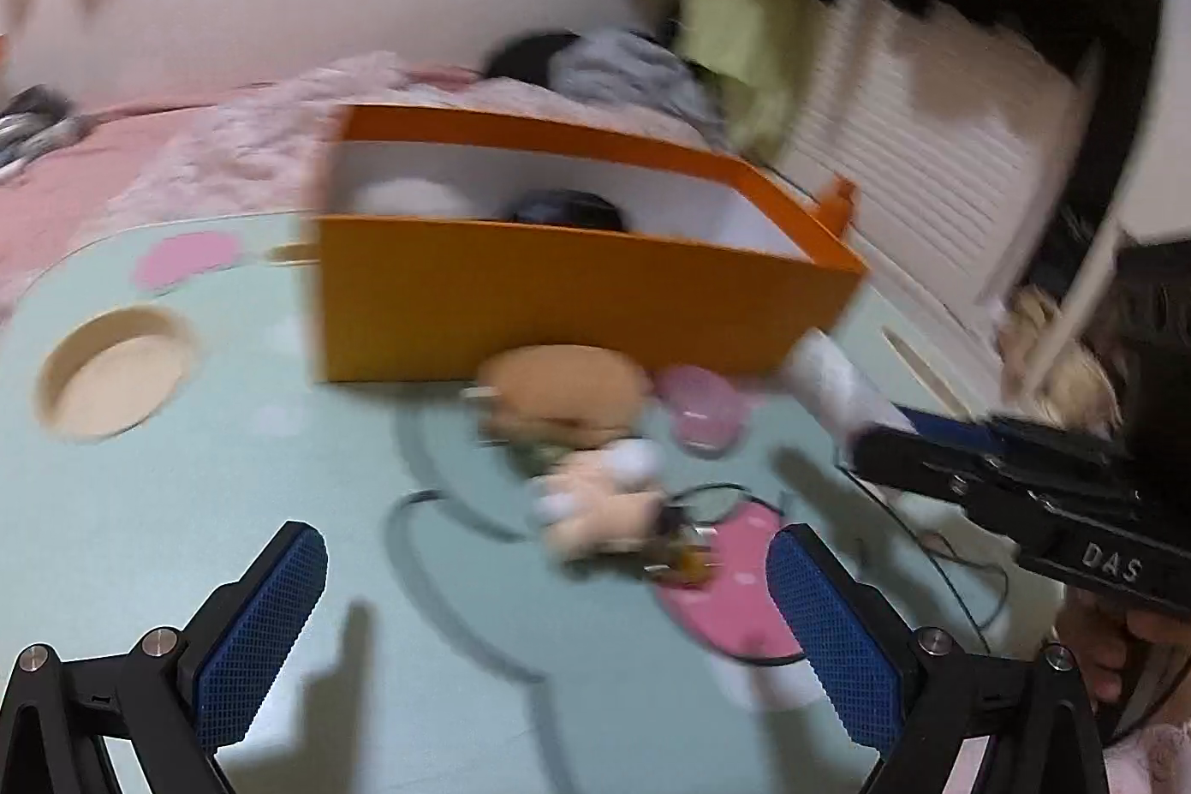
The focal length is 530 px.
### Could you check which is nearer to the camera, the brown plush at column 581, row 397 or the orange box at column 724, row 269?
The brown plush

### The length of the brown plush at column 581, row 397 is what? Use mm.
About 52 mm

### need distance the orange box at column 724, row 269 to the brown plush at column 581, row 397
Use mm.
About 78 mm

